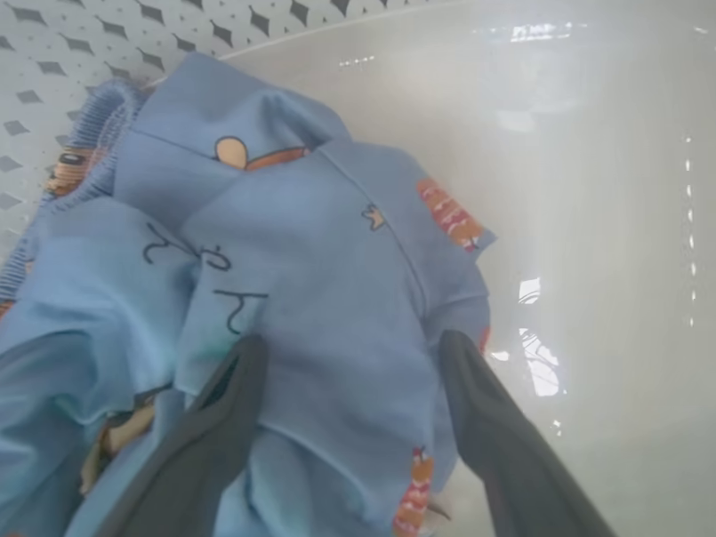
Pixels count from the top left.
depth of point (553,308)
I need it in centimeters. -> 14.3
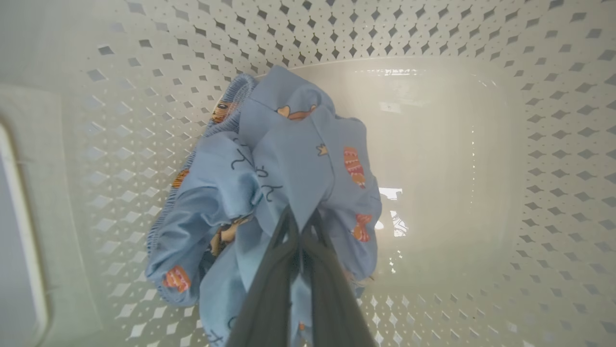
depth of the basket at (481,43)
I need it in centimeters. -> 13.8
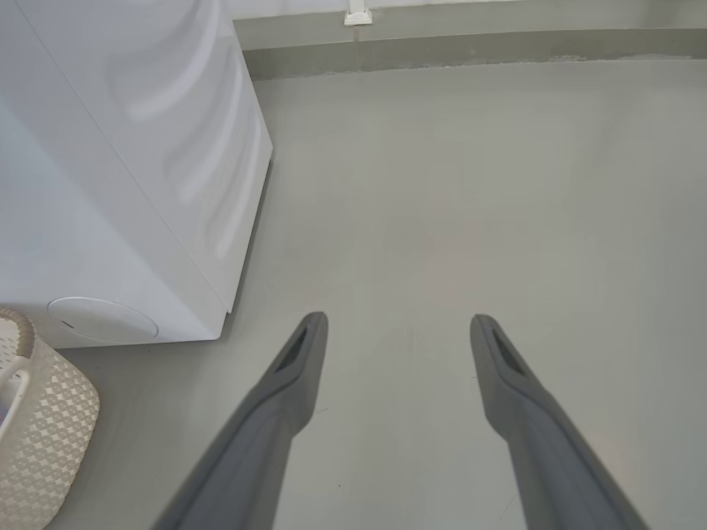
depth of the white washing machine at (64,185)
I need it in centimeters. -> 25.6
